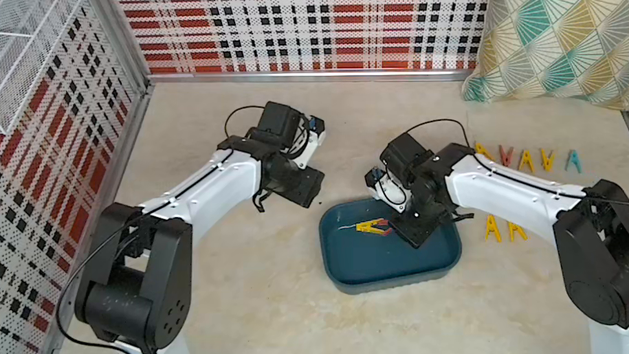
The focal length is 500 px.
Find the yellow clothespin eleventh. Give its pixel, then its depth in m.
(493, 230), 0.967 m
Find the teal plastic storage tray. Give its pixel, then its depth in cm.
(357, 256), 94.7 cm
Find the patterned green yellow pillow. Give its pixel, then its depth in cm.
(561, 20), 95.7 cm
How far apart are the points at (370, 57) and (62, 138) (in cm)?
69.9
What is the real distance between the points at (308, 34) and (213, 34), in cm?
22.8
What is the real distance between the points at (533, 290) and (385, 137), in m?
0.437
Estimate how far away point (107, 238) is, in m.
0.492
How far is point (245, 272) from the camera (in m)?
0.923
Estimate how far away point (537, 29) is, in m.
0.989
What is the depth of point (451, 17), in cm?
118.7
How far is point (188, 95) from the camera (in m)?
1.234
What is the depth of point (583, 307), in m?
0.551
